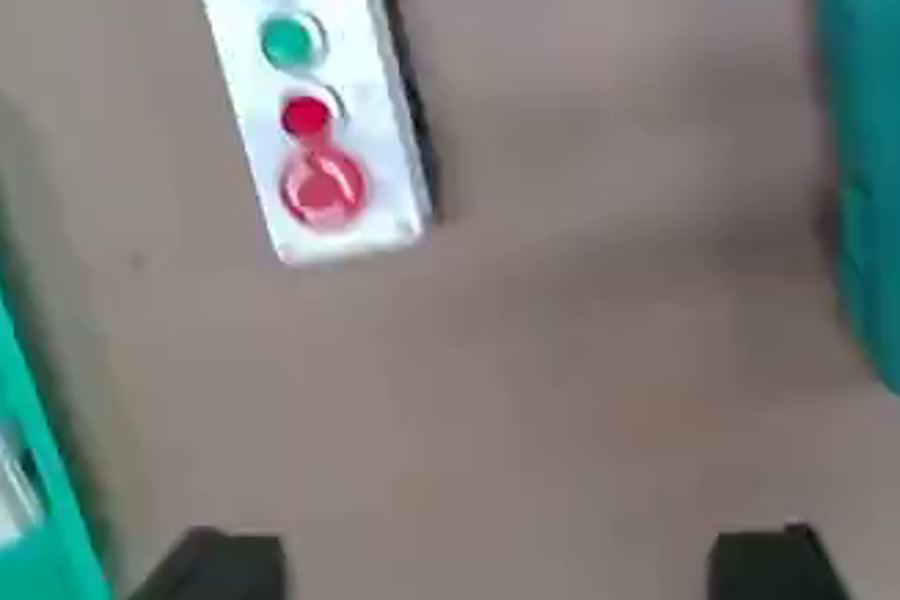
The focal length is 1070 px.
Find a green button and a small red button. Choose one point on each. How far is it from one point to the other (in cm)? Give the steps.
Green button: pixel (284, 39), depth: about 46.0 cm
Small red button: pixel (323, 180), depth: about 47.2 cm
Offset in the image plane: about 6.2 cm
Depth offset = 47.2 - 46.0 = 1.2 cm
Total distance = sqrt(offset in the image plane^2 + depth offset^2) = sqrt(6.2^2 + 1.2^2) = 6.3 cm
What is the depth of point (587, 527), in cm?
61.6
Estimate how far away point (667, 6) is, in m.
0.525
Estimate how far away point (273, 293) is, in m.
0.580
